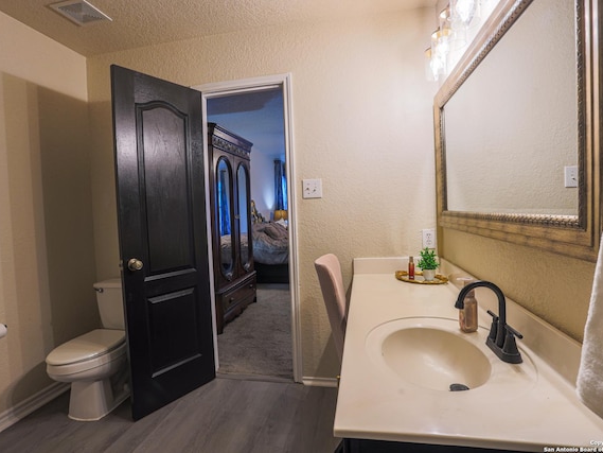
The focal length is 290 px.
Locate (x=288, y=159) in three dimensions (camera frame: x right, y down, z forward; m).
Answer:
(-0.09, -0.44, 1.94)

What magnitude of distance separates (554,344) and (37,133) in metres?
2.81

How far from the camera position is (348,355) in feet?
2.82

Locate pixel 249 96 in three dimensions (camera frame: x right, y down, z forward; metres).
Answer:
(-0.56, -1.39, 3.13)

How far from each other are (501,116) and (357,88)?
1.04m

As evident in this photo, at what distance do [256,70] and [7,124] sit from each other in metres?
1.56

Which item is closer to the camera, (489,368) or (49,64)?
(489,368)

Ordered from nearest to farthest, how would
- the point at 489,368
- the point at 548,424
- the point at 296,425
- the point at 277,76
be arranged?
the point at 548,424 → the point at 489,368 → the point at 296,425 → the point at 277,76

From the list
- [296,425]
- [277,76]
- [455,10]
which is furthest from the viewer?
[277,76]

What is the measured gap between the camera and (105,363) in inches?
67.0

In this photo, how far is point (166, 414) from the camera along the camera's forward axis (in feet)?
5.70

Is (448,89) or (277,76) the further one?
(277,76)

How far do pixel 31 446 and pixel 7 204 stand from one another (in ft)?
4.43

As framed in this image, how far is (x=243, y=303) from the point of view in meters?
3.45

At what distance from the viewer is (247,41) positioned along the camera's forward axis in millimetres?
1988

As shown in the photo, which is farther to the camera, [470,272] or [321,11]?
[321,11]

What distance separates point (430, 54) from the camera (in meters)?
1.62

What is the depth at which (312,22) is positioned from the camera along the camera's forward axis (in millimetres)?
1907

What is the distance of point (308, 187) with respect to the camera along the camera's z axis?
6.38 feet

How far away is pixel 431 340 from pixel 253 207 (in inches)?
207

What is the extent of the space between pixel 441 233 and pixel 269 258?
2.86 m

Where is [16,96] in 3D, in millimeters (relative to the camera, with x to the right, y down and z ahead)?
(-1774, -811, 1796)

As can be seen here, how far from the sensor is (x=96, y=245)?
7.50 ft
